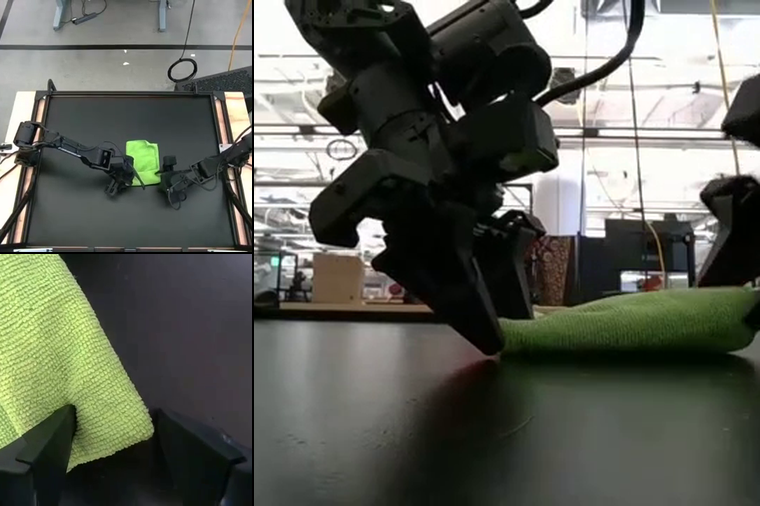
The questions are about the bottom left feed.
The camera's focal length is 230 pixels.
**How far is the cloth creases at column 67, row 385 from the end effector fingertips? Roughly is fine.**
3 cm.

